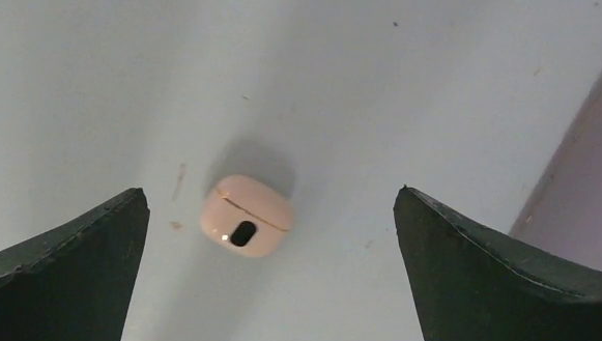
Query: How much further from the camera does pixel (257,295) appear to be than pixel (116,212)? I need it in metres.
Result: 0.199m.
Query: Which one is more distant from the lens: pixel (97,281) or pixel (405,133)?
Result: Pixel (405,133).
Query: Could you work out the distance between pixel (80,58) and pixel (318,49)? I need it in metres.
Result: 0.130m.
